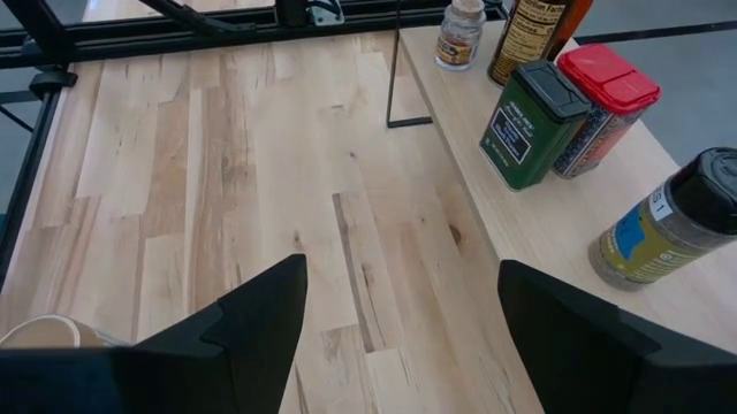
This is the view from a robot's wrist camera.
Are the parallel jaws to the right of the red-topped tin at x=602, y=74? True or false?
False
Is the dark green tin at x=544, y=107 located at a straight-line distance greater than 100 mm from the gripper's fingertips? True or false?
True
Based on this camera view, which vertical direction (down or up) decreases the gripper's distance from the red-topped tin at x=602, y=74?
Up
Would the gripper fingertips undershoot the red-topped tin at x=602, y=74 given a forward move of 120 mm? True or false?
True
